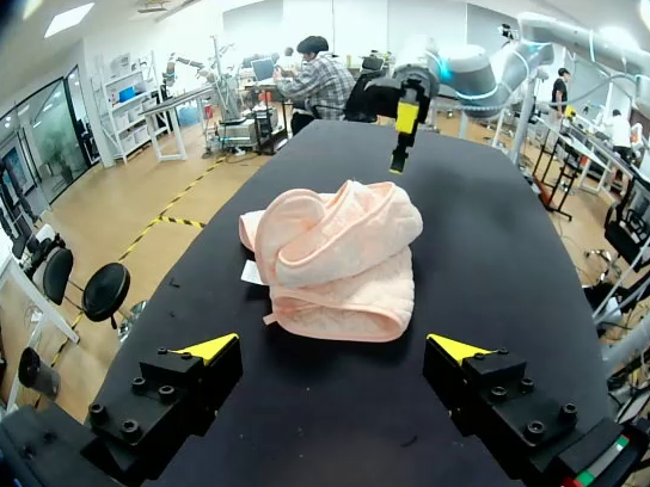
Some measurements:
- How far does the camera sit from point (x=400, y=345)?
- approximately 250 millimeters
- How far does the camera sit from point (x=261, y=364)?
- approximately 240 millimeters
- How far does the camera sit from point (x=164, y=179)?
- approximately 2224 millimeters
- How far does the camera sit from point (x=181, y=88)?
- approximately 2643 millimeters
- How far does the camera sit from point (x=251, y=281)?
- approximately 309 millimeters
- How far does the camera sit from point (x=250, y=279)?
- approximately 311 millimeters
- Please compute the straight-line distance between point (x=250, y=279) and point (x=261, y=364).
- approximately 112 millimeters
